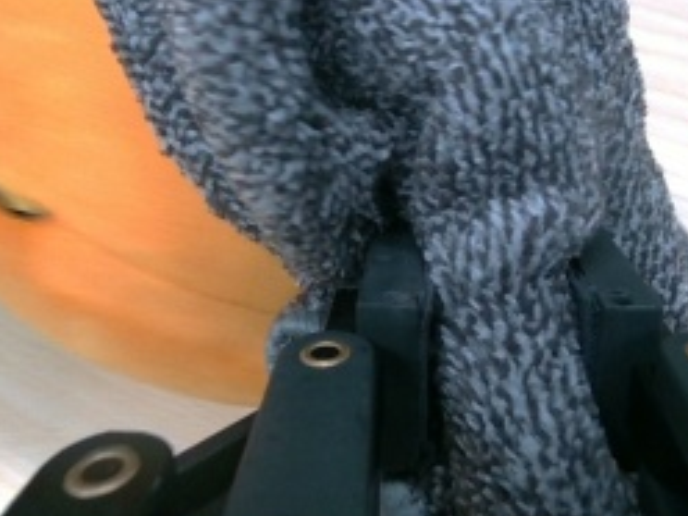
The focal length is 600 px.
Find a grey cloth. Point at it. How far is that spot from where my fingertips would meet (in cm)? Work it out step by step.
Where the fingertips would meet: at (476, 265), depth ≈ 11.2 cm
Grey cloth: at (370, 37), depth ≈ 7.7 cm
Ahead = object depth − fingertip depth = 7.7 − 11.2 = -3.5 cm
Right of the fingertips ≈ -1.6 cm
Down from the fingertips ≈ -3.2 cm
Total distance = √(ahead² + right² + down²) = √((-3.5)² + (-1.6)² + (-3.2)²) = 5.0 cm
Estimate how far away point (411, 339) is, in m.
0.072
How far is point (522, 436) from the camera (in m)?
0.070
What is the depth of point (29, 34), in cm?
9.5
